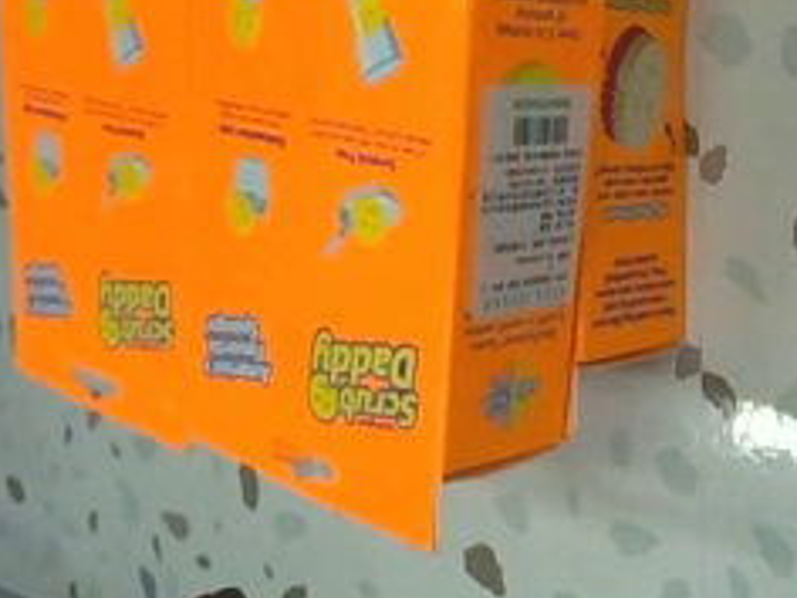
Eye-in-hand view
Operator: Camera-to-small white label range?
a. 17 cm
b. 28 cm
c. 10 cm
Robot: b
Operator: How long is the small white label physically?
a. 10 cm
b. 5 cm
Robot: b
